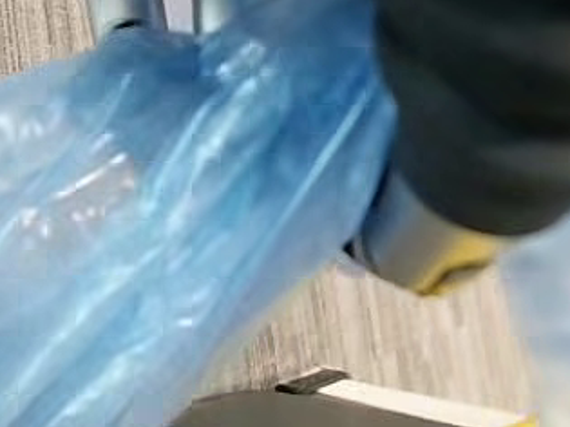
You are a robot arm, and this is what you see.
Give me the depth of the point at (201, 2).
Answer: 122 mm
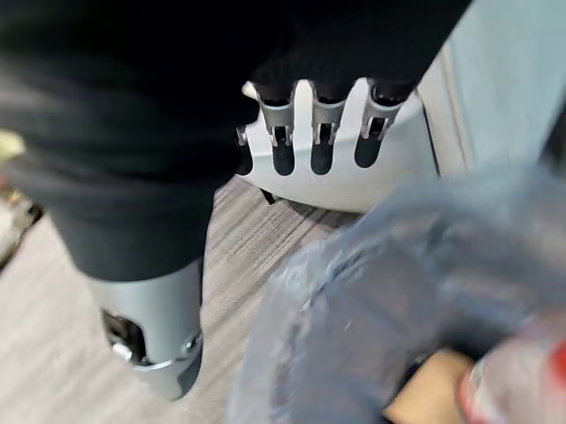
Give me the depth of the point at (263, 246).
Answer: 712 mm
